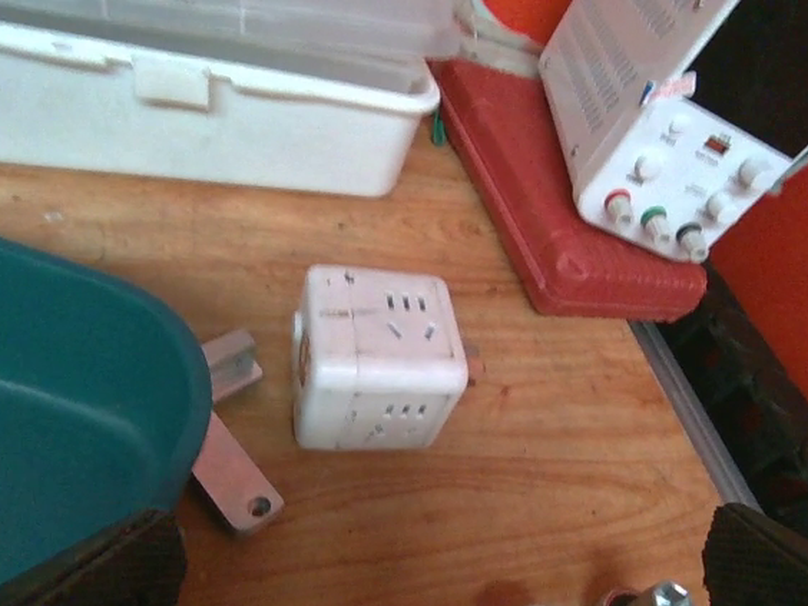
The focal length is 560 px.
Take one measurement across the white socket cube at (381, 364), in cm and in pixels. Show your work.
True span ≈ 7.3 cm
Edges: (381, 270), (381, 450)
Span in pixels = 450 − 270 = 180 px
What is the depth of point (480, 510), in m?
0.233
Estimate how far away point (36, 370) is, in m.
0.195
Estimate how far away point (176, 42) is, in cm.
24.2
